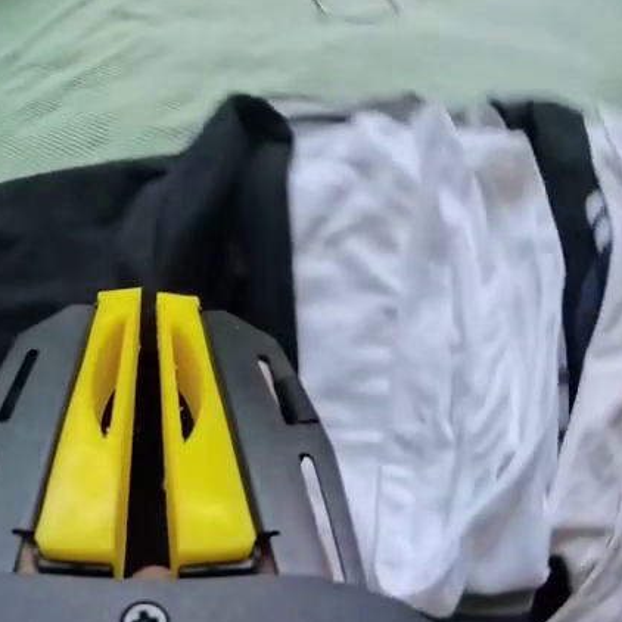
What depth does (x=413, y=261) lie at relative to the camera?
243mm

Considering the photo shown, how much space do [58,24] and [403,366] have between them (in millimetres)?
788

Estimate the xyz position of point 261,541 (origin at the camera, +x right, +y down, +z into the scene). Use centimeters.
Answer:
(-0.6, 3.9, 6.4)

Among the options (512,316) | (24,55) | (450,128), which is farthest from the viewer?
(24,55)

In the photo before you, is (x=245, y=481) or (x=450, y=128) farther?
(x=450, y=128)

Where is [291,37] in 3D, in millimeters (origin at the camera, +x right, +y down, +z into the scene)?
(-2, -325, 443)

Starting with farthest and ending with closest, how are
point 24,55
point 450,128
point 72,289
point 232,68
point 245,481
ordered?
point 24,55
point 232,68
point 72,289
point 450,128
point 245,481

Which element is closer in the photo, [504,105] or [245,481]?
[245,481]

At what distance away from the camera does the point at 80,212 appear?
34.2 cm

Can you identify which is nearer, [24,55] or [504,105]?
[504,105]

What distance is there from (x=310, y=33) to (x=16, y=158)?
0.392 metres

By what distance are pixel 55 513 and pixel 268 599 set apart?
3.7 centimetres

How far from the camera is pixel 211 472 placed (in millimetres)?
69

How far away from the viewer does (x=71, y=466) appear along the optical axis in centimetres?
6.0

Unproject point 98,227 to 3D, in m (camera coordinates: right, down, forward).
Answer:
(-0.189, -0.078, 0.334)

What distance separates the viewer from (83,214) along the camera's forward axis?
0.341 meters

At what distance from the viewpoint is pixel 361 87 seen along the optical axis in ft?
1.268

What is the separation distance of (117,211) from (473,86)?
375mm

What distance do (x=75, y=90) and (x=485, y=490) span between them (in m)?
0.587

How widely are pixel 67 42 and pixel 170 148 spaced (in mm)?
384

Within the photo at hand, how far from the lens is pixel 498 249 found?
24.2 cm

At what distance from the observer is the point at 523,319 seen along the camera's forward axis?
0.731ft

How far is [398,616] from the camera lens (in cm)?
5.3
